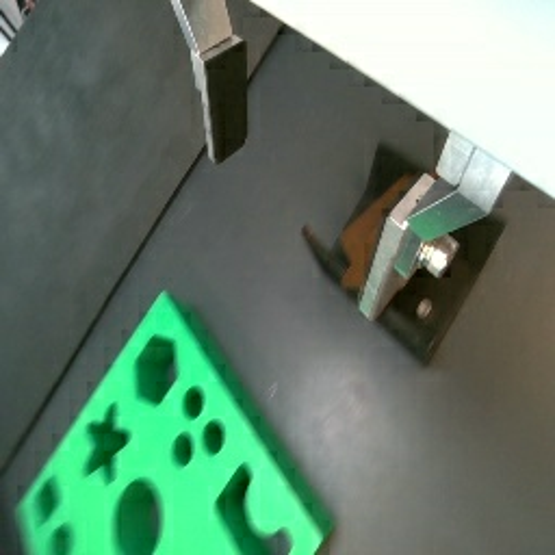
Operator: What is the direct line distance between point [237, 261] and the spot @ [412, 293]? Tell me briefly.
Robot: 18.8 cm or so.
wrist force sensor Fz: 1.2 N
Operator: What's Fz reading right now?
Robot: 1.2 N
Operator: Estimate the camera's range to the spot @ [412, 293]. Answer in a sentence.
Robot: Its depth is about 30.6 cm.
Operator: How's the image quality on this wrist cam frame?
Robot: Low-res and a bit soft
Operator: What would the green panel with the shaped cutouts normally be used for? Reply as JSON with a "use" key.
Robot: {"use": "fitting matching shaped pieces into its holes"}
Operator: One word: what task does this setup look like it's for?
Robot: Insertion
